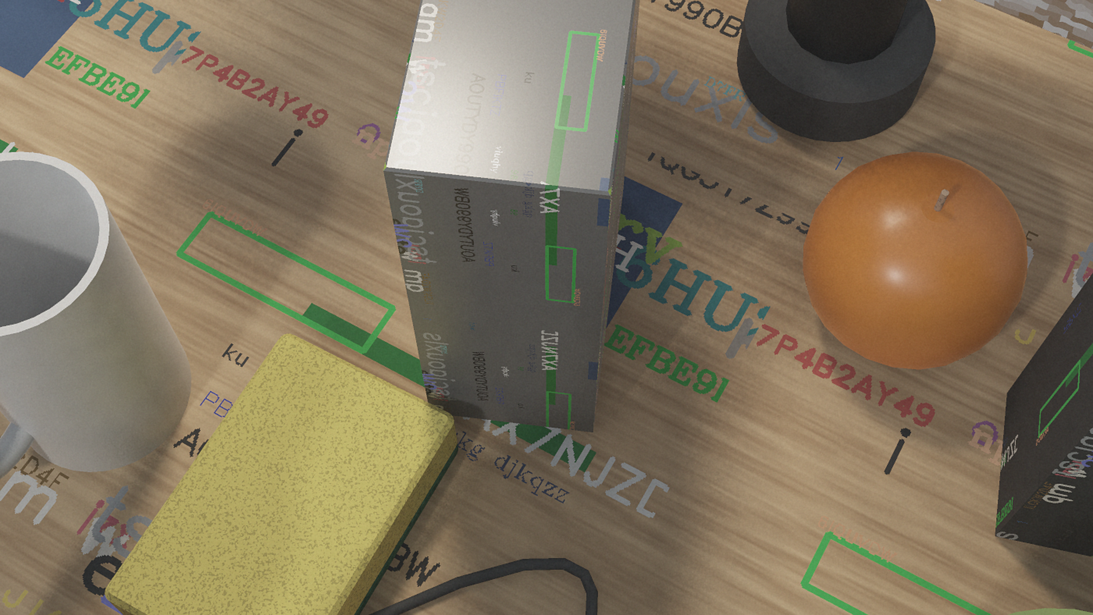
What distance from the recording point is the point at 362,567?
1.529 feet

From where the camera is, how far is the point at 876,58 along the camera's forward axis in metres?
0.554

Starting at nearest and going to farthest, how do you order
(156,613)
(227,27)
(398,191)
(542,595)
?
(398,191) < (156,613) < (542,595) < (227,27)

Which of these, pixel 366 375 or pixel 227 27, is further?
pixel 227 27

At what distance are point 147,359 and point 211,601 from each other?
0.278 feet

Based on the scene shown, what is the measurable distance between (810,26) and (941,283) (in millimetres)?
127

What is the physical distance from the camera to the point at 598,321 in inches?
17.23

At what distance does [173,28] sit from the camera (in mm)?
606

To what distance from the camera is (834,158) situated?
1.884 feet

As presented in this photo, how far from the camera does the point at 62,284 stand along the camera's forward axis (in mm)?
511

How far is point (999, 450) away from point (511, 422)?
7.08 inches

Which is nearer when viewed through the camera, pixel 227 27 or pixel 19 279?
pixel 19 279

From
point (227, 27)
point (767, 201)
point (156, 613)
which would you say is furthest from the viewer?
point (227, 27)

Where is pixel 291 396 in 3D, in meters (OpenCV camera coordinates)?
(-0.090, 0.031, 0.493)

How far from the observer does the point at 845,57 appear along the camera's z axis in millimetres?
550

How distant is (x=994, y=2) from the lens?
60.02 inches

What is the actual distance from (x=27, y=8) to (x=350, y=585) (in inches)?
12.29

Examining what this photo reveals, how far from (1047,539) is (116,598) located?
1.045 ft

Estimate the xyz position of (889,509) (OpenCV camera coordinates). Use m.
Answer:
(0.124, 0.073, 0.505)

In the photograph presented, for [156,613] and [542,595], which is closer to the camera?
[156,613]

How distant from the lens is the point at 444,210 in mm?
390

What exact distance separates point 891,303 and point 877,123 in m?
0.116

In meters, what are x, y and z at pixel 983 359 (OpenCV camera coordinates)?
(0.166, 0.020, 0.532)
